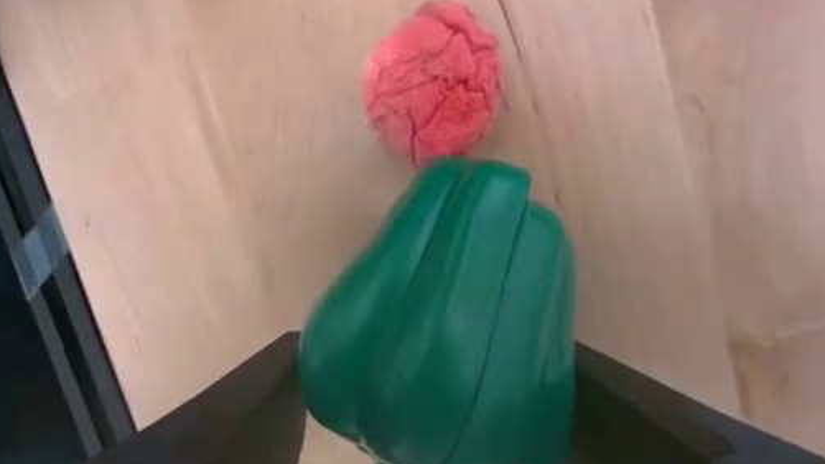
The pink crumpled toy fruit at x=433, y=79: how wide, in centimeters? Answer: 2.8 cm
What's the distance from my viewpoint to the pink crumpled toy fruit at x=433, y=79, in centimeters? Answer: 9.7 cm
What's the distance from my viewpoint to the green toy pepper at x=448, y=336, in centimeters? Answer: 7.7 cm
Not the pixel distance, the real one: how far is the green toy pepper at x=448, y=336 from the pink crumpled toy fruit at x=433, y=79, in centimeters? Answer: 4.8 cm
